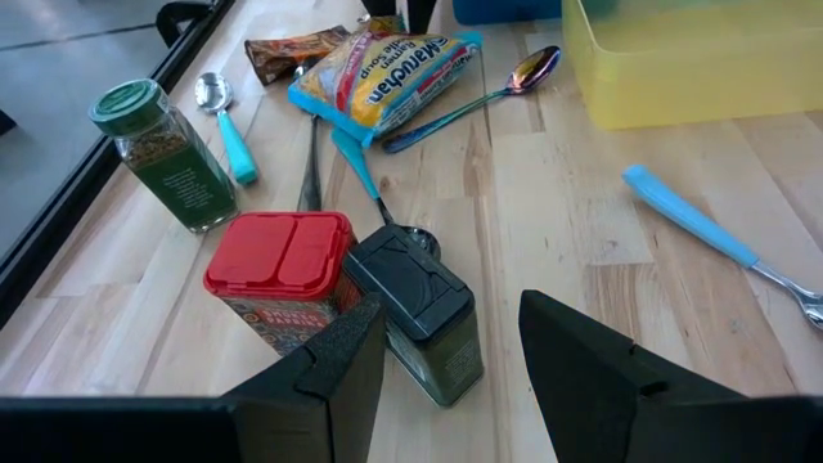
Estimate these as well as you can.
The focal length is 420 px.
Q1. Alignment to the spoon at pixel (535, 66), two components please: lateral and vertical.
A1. 0.093 m right, then 0.071 m up

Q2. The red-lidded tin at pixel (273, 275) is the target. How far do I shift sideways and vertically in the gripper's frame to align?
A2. 0.073 m left, then 0.024 m down

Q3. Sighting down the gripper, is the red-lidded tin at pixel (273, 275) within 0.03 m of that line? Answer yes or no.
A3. No

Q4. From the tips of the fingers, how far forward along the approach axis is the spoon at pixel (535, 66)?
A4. 0.290 m

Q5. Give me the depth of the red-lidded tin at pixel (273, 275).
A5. 0.183 m

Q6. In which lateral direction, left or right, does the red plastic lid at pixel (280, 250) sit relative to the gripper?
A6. Left

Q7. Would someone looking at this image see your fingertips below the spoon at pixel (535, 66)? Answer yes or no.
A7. Yes

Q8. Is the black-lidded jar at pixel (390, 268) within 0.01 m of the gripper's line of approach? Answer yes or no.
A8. No

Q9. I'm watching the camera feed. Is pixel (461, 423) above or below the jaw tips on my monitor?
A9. Below

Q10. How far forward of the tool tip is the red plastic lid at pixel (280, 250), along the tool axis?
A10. 0.080 m

